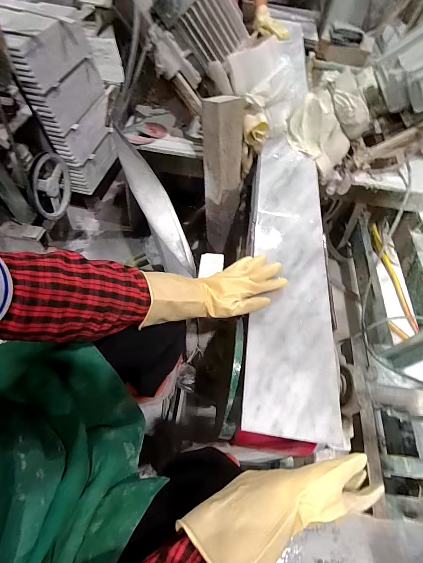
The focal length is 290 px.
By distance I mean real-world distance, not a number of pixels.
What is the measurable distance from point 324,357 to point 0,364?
0.499 metres

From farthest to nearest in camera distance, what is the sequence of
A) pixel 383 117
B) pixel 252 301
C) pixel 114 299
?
pixel 383 117
pixel 252 301
pixel 114 299

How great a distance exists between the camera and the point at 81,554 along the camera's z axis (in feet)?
1.071

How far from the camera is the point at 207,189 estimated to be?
2.831 ft

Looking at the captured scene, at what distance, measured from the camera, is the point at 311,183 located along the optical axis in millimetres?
731

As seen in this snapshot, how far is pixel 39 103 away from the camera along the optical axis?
1020 mm

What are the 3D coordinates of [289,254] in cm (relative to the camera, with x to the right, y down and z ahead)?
(16.2, -5.6, 59.8)

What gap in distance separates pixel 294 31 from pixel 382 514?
176.2cm

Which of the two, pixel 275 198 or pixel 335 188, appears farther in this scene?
pixel 335 188

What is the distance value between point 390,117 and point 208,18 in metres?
0.564

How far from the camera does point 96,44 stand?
6.688ft

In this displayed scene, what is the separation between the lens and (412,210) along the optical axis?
3.450 ft

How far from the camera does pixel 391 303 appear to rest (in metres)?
1.526

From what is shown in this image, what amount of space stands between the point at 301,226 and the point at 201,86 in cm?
47.5

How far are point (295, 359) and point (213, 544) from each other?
0.279 m

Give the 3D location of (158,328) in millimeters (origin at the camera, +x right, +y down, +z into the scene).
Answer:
(-100, 88, 541)

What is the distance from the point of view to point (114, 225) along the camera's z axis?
152.7cm

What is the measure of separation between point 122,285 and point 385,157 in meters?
0.825

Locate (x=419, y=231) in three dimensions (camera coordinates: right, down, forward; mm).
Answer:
(778, -189, 1070)

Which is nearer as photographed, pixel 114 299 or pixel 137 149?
pixel 114 299

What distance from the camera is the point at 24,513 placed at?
0.310 metres

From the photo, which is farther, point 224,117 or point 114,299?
point 224,117

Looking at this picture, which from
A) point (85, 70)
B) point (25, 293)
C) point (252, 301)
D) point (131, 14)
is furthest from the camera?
point (85, 70)
